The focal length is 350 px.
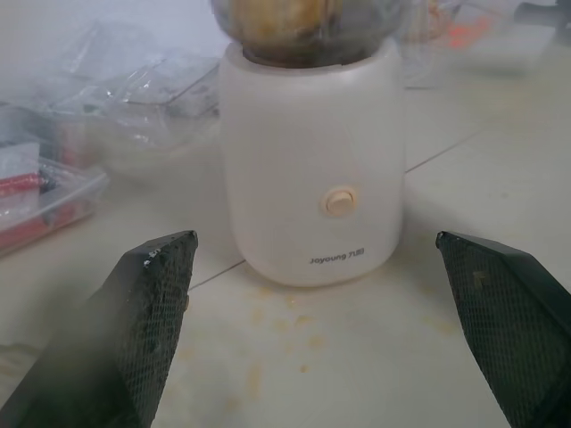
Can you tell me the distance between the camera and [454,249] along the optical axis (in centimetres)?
9.0

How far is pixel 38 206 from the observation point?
30.4 centimetres

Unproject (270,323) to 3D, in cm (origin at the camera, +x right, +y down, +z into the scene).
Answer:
(-0.8, 7.3, 23.8)

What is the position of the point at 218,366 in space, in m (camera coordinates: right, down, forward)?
(-0.040, 0.095, 0.218)

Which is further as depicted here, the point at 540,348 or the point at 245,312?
the point at 245,312

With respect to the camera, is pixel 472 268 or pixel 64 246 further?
pixel 64 246

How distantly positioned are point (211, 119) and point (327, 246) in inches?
12.10

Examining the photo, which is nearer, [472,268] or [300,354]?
[472,268]

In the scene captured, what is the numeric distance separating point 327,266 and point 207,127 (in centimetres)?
29.1

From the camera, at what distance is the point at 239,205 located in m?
0.243

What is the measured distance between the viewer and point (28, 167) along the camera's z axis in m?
0.323

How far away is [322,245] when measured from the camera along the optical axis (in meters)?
0.227

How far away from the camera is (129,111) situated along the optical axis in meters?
0.419

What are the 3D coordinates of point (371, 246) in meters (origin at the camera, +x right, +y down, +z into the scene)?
(0.060, 0.021, 0.237)

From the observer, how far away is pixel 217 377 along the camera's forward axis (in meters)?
0.213

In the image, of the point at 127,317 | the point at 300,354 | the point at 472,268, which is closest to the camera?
the point at 127,317

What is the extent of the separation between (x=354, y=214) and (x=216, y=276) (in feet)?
0.399

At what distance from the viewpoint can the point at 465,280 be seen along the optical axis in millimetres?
86

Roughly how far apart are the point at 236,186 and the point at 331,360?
0.408 ft

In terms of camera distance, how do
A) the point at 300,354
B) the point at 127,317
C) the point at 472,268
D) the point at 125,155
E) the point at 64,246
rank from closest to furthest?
the point at 127,317
the point at 472,268
the point at 300,354
the point at 64,246
the point at 125,155

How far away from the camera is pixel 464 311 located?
0.284 ft

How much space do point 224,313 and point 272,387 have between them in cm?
6.4

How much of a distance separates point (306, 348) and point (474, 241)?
15.9 cm
